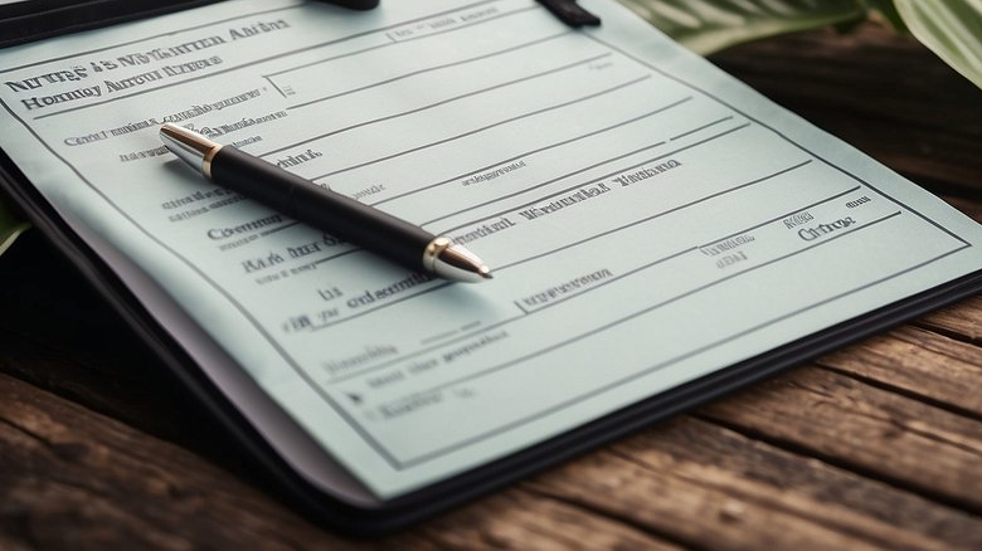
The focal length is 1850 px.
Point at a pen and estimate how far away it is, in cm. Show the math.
Position in the image: (325, 208)
Edge pixels: (160, 135), (490, 276)
Span in the image = sqrt((490 - 160)^2 + (276 - 135)^2) = 359 px
True span ≈ 11.6 cm
Depth = focal length * true span / span in the image = 1850 * 11.6 / 359 = 59.8 cm
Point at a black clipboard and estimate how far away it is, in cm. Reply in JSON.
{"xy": [185, 337], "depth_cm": 55.9}
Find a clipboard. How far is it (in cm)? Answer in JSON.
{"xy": [482, 198], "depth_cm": 63.1}
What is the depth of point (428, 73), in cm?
69.2
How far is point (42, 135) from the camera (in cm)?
62.3
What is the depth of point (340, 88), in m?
0.673
